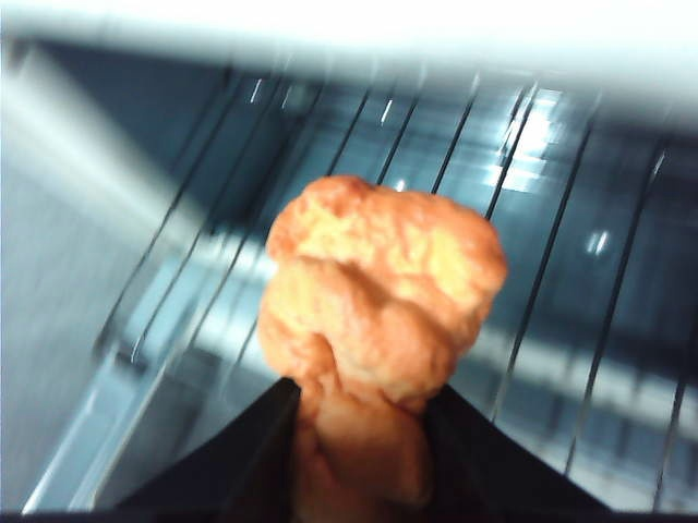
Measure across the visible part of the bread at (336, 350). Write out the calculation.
Physical span ~ 3.8 cm
Opposite edges: (259, 333), (448, 376)
Span in pixels = sqrt((448 - 259)**2 + (376 - 333)**2) = 194 px
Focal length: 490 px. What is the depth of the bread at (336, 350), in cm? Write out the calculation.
Depth = focal length * physical span / span in pixels = 490 * 3.8 / 194 = 9.6 cm
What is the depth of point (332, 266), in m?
0.09
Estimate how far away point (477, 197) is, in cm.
26.1
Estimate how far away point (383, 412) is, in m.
0.09
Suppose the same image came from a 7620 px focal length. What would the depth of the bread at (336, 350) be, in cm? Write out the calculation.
Depth = focal length * physical span / span in pixels = 7620 * 3.8 / 194 = 149.3 cm
